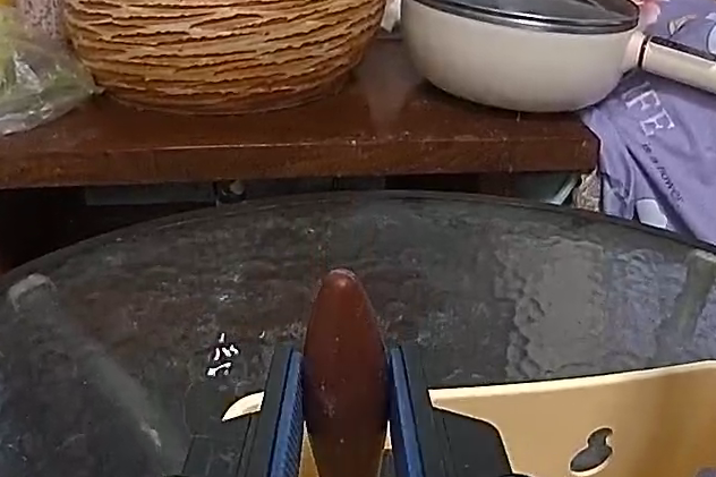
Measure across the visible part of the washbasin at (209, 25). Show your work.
Physical size ≈ 35.3 cm
Edges: (60, 25), (380, 25)
Size in pixels = 380 - 60 = 320 px
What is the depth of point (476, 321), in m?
0.44
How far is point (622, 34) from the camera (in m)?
0.70
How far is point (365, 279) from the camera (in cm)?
48.0
